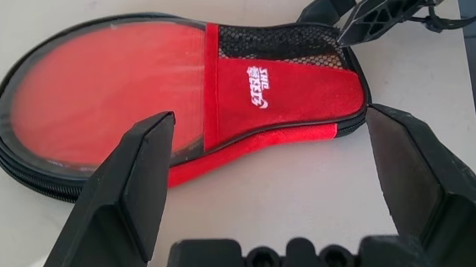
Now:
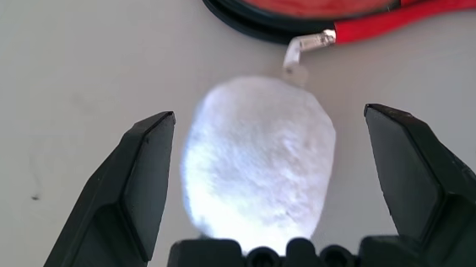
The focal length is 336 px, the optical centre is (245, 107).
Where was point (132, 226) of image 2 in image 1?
on the gripper
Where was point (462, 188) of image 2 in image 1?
on the gripper
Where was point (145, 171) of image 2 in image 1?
on the gripper
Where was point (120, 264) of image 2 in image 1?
on the gripper
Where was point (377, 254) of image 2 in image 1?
on the gripper
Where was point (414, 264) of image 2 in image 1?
on the gripper
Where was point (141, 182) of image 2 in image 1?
on the gripper
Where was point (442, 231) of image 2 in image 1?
on the gripper
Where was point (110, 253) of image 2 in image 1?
on the gripper
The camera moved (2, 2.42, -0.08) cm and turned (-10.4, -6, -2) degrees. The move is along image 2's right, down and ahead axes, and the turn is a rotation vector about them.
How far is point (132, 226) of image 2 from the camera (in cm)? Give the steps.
Match in image 1: it moves with the camera, so can't triangulate
Estimated depth ≈ 8.5 cm
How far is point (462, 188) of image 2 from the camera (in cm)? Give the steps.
Match in image 1: it moves with the camera, so can't triangulate
Estimated depth ≈ 7.8 cm
